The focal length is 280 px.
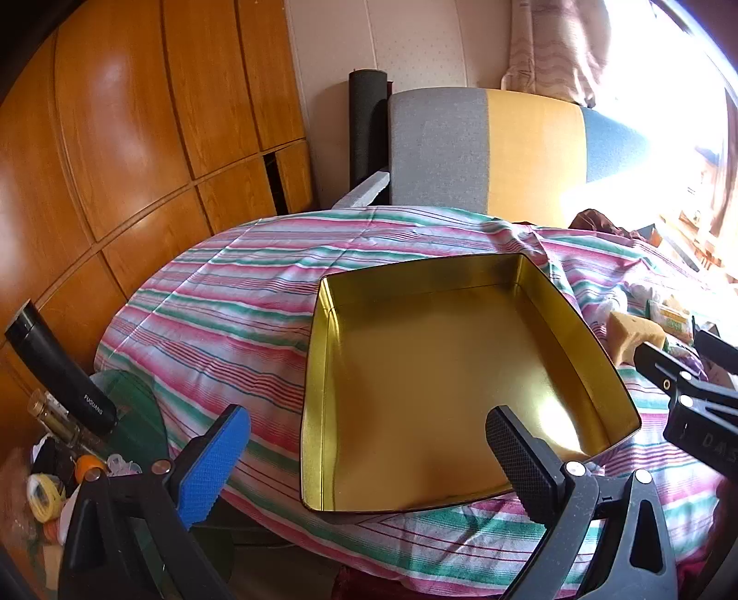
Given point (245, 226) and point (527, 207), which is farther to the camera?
point (527, 207)

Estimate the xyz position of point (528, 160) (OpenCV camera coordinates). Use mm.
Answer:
(573, -576, 766)

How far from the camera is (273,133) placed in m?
0.989

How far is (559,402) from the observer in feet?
0.752

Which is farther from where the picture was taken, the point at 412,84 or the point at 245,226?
the point at 412,84

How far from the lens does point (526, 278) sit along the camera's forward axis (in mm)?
338

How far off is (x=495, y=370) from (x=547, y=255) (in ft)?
0.799

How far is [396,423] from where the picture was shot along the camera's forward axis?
0.812 feet

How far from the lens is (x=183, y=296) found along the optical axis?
481mm

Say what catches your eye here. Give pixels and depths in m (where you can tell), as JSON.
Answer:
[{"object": "empty gold tin box", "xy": [415, 383], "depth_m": 0.278}, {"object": "black flask", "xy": [60, 369]}]

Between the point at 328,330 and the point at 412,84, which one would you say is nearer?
the point at 328,330

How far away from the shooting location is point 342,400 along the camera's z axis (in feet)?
0.898

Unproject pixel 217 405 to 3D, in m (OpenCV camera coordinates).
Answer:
(-0.168, 0.093, 0.279)

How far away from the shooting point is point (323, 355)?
12.05 inches

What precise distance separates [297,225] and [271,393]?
0.463 metres

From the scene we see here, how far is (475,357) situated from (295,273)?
0.324m

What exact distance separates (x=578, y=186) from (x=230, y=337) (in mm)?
1155

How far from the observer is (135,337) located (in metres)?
0.402
